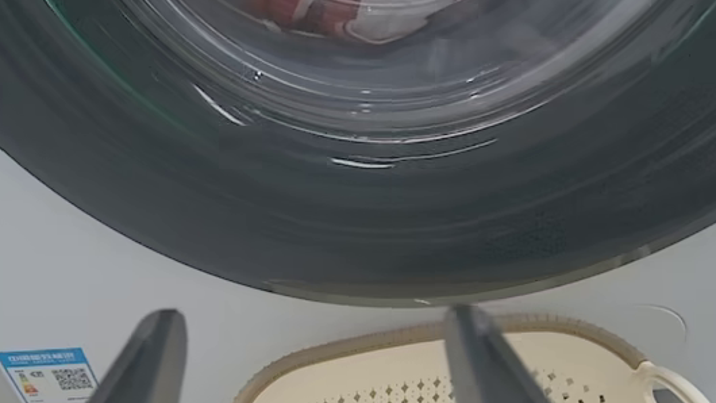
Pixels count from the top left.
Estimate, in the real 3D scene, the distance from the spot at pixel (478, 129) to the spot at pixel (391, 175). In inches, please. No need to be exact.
2 inches
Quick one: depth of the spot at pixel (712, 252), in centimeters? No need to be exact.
45 centimeters
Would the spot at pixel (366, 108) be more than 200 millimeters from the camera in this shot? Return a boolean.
true
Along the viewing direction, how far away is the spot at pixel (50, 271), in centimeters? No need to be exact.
40 centimeters
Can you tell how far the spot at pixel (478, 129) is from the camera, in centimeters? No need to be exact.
35 centimeters
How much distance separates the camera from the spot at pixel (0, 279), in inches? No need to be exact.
16 inches
